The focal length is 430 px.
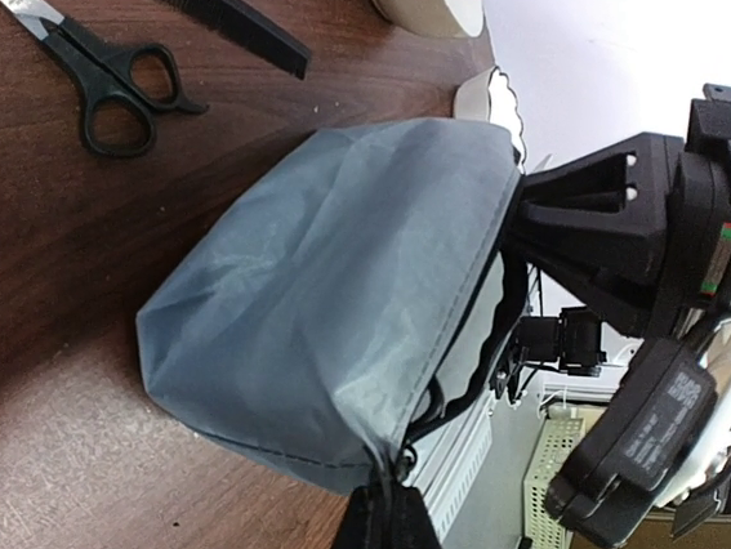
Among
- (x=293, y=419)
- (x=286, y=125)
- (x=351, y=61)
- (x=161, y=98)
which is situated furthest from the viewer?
(x=351, y=61)

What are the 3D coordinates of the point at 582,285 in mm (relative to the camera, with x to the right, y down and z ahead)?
(78, 4, 143)

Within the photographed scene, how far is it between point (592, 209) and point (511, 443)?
0.521m

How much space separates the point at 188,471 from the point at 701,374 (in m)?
0.186

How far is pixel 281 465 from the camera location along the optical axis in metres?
0.106

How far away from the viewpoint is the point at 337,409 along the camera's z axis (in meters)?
0.093

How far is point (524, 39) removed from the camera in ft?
1.923

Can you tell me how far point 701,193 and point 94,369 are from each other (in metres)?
0.199

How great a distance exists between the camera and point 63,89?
12.0cm

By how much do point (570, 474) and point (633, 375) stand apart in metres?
0.026

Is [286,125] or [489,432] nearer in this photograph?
[286,125]

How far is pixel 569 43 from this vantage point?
55.5 cm

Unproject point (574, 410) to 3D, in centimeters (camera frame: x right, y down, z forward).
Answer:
(41.7, 27.2, 77.2)

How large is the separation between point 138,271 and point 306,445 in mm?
97

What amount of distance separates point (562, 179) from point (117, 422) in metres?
0.194

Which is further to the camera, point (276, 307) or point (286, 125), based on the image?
point (286, 125)

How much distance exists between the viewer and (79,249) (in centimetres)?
12.9

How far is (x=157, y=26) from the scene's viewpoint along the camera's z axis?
0.489 ft

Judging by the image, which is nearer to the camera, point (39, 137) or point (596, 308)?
point (39, 137)

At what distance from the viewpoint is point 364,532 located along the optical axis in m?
0.071

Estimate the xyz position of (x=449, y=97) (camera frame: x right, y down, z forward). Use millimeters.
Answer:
(84, -180, 411)

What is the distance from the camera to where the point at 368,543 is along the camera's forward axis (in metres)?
0.069

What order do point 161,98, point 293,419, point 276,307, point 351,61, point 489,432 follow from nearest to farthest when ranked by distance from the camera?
point 293,419 → point 276,307 → point 161,98 → point 351,61 → point 489,432
